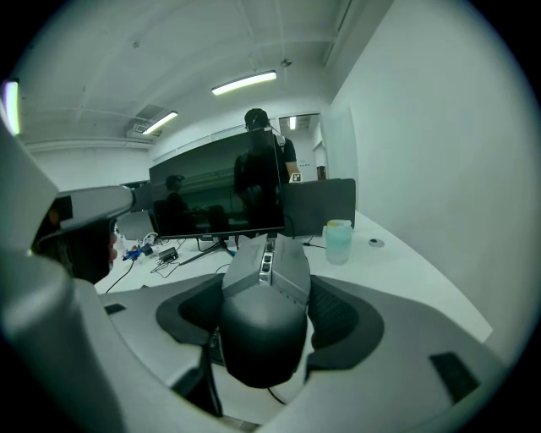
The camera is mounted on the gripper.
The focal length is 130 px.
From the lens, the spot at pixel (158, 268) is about 45.2 centimeters away.
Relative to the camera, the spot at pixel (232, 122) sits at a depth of 247.4 centimeters.
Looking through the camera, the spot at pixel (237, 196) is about 43.2 centimeters away.
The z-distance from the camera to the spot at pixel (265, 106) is 227.9 centimeters.
